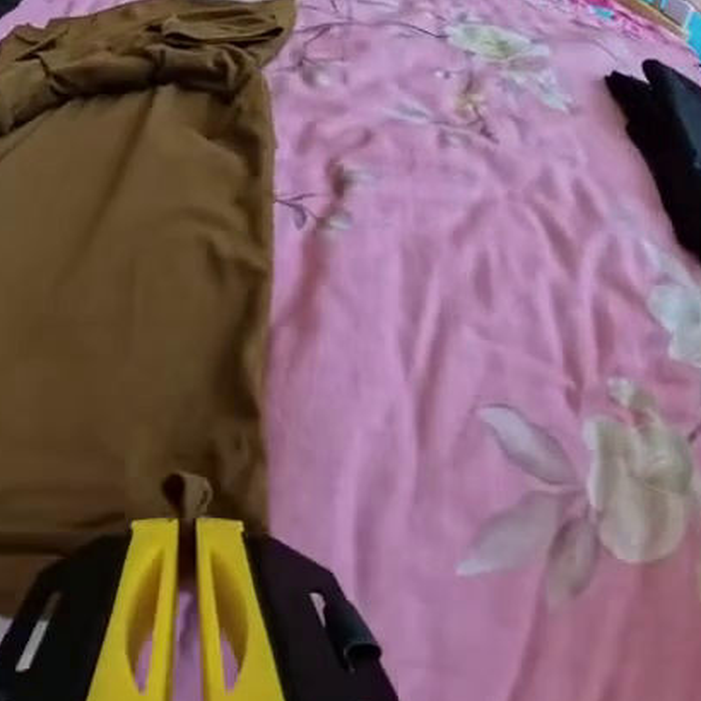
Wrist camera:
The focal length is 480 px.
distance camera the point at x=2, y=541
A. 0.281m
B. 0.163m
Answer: B.
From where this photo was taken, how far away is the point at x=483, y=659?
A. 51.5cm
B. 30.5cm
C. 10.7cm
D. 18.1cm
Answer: D.
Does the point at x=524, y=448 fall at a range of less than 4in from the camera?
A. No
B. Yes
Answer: A.
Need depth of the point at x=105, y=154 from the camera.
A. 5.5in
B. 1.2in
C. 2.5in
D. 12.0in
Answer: D.
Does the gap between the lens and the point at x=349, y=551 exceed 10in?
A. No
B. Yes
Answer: A.
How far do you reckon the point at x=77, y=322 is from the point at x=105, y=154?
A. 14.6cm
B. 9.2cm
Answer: A.
